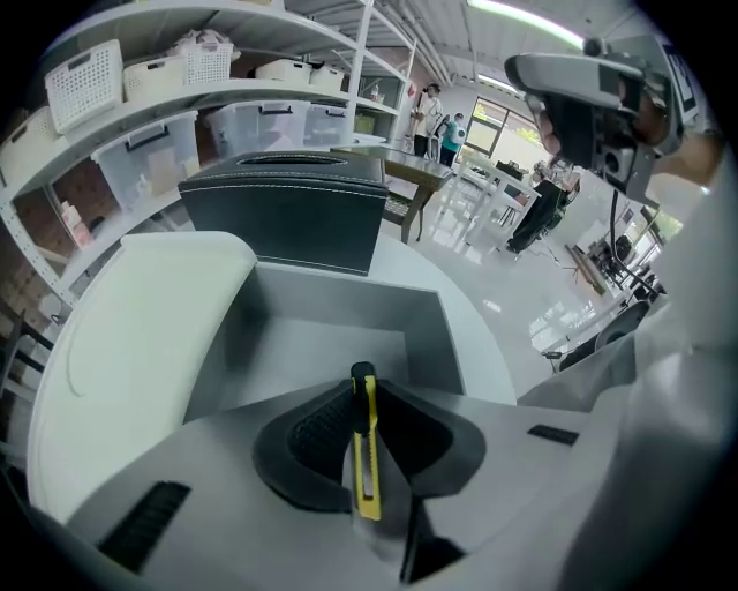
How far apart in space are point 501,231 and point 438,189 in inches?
83.88

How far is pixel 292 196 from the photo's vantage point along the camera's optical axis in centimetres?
11.8

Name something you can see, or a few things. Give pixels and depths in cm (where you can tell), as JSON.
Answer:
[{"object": "grey box", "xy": [336, 346], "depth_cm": 17.3}, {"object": "black tissue box", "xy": [288, 215], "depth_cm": 13.0}, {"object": "yellow-and-black utility knife", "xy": [367, 463]}]

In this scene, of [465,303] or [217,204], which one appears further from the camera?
[465,303]

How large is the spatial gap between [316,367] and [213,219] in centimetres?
18.0

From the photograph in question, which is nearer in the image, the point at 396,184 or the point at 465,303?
the point at 465,303

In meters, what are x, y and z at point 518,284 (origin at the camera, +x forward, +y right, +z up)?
(1.496, 1.615, 0.150)

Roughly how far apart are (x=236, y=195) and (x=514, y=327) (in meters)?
1.719

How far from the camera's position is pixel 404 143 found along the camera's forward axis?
210.4 centimetres

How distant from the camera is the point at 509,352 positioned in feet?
3.350

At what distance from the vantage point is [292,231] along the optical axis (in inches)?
5.55

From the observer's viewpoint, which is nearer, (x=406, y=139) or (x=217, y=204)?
(x=217, y=204)

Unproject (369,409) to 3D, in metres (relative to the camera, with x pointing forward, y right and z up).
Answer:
(0.099, 0.003, -0.069)

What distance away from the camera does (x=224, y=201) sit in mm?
120

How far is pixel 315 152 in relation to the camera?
171 millimetres

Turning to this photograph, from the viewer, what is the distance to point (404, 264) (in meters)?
0.220

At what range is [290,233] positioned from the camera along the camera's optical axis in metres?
0.143

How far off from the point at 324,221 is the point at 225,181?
9.9 centimetres
